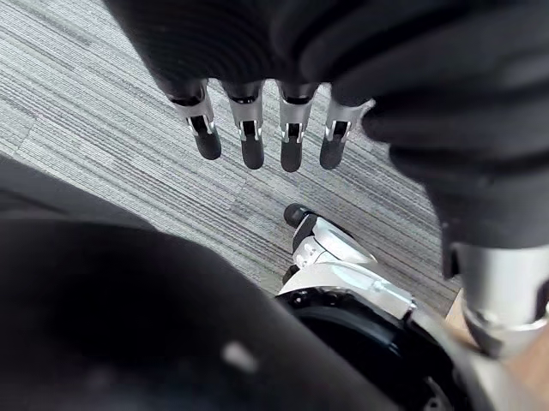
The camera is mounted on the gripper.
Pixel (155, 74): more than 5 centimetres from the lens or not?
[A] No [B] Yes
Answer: B
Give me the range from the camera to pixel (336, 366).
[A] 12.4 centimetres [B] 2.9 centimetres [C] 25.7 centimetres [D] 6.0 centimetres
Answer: D
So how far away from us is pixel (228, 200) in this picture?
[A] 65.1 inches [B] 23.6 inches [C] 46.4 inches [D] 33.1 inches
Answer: B
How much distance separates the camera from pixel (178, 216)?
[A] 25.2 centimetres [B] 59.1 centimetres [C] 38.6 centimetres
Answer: B
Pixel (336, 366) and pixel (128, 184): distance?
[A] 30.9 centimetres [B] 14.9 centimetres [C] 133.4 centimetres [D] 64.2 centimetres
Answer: D
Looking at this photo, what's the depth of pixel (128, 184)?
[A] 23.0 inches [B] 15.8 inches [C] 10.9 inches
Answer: A
